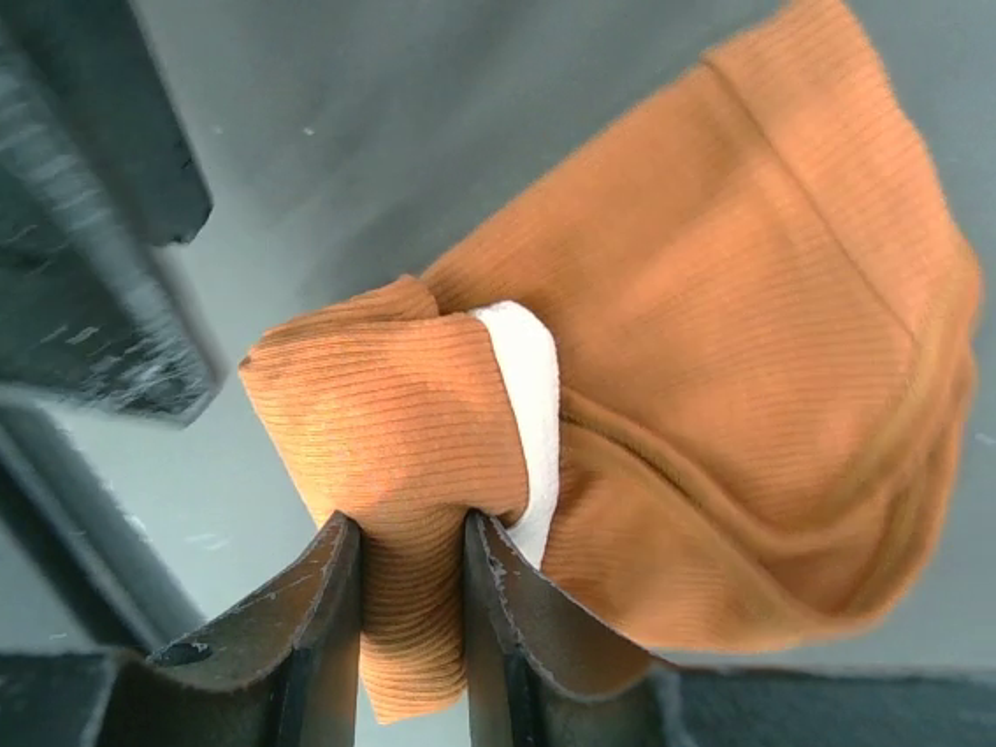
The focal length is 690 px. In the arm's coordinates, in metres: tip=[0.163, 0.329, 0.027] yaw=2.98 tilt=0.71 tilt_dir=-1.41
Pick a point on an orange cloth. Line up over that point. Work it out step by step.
Orange cloth: at (747, 271)
Spot straight below the gripper: (416, 521)
Gap right in the image ≈ 0.063 m
Gap up in the image ≈ 0.053 m
Image right, in the arm's axes = (cos(yaw), sin(yaw)) = (cos(2.98), sin(2.98)) = (-0.987, 0.161)
Image up, in the arm's axes = (-sin(yaw), cos(yaw)) = (-0.161, -0.987)
Move = gap right · image right + gap up · image up = 0.063 · (-0.987, 0.161) + 0.053 · (-0.161, -0.987) = (-0.071, -0.042) m
Goal = tip + move = (0.163, 0.329) + (-0.071, -0.042) = (0.092, 0.287) m
Length of the move = √((-0.071)² + (-0.042)²) = 0.082 m
Lined up before moving (within 0.02 m)? 0.082 ≥ 0.02, so no
